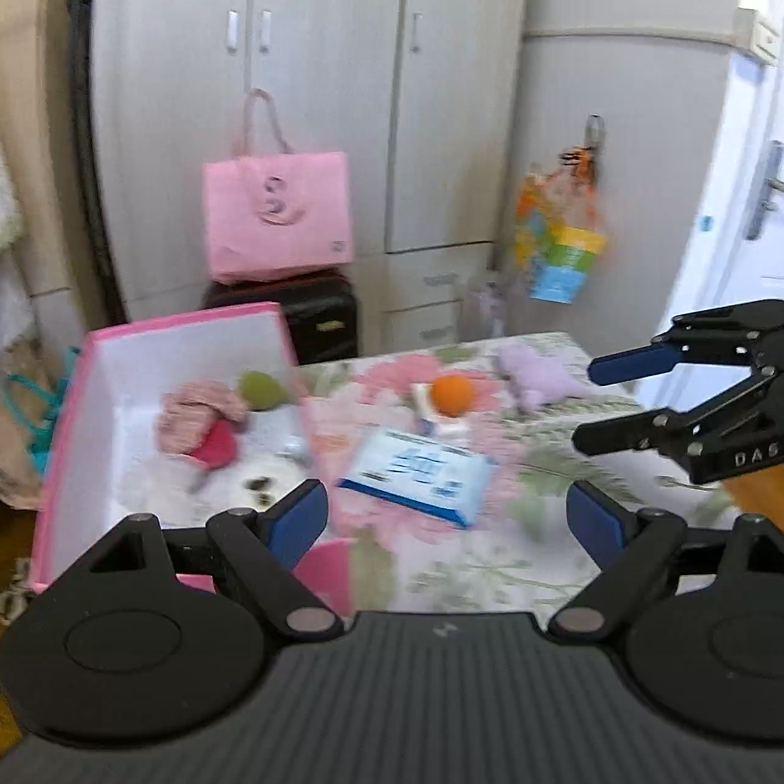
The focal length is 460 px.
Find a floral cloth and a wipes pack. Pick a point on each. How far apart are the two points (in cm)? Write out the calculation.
Floral cloth: pixel (486, 554), depth ≈ 36.1 cm
Wipes pack: pixel (418, 471), depth ≈ 40.2 cm
Offset across the image ≈ 8.6 cm
Depth offset = 40.2 − 36.1 = 4.1 cm
Distance = √(offset across the image² + depth offset²) = √(8.6² + 4.1²) = 9.5 cm
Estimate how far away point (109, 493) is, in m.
0.336
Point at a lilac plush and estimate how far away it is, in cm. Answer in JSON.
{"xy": [538, 376], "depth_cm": 51.4}
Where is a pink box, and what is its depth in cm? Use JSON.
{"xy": [61, 444], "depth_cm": 25.6}
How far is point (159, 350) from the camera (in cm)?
40.2
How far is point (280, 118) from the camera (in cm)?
84.8
